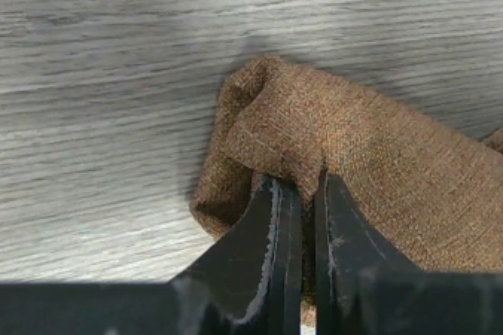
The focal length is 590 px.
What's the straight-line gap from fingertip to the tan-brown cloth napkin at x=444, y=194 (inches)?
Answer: Approximately 1.5in.
